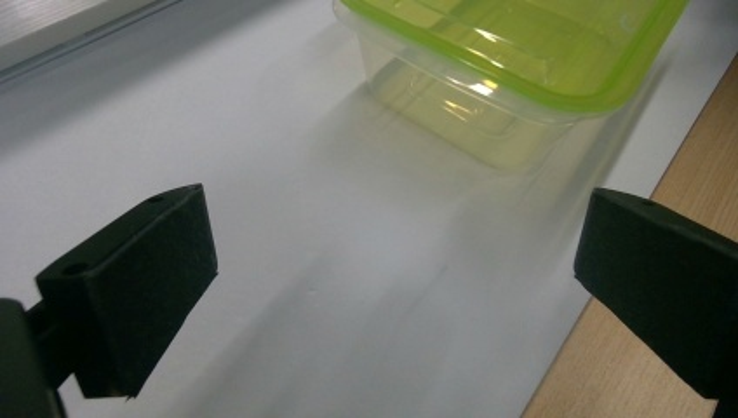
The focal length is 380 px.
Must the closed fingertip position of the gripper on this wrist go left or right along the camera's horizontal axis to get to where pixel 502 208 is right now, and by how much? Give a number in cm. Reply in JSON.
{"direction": "right", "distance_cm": 4.3}

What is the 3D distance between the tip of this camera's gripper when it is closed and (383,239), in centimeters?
3.1

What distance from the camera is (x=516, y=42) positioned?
0.674 ft

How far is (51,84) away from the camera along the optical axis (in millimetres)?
175

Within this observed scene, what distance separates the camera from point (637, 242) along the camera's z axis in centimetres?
7.6

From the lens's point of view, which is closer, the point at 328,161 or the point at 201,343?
the point at 201,343

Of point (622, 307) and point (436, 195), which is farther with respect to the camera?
point (436, 195)

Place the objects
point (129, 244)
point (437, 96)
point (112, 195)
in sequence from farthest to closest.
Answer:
point (437, 96) > point (112, 195) > point (129, 244)

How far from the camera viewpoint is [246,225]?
14.2 cm

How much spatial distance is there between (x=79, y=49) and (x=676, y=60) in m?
0.315

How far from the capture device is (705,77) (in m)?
0.200

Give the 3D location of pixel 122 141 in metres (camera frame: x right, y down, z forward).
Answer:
(-0.105, -0.029, 0.160)

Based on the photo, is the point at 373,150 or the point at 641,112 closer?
the point at 373,150

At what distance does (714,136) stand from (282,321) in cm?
22.0

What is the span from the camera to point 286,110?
0.173 metres

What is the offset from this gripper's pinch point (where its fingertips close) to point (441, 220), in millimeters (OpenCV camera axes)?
(18, 2, 35)

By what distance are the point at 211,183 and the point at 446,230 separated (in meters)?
0.095

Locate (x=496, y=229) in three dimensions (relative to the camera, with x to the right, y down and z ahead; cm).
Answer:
(4.9, 0.8, 14.6)

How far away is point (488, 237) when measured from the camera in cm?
14.4

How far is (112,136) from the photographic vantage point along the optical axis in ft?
0.528

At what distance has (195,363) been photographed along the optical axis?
11.6 centimetres

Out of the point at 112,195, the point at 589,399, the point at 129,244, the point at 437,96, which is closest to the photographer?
the point at 129,244

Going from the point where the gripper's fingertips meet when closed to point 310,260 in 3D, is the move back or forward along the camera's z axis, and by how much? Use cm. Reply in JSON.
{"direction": "forward", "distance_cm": 2.4}

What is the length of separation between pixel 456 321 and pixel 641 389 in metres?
0.064

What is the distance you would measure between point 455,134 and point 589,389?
108 millimetres

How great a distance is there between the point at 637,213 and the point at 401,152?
0.329 ft

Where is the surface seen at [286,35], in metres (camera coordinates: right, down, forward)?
(-0.044, -0.093, 0.202)
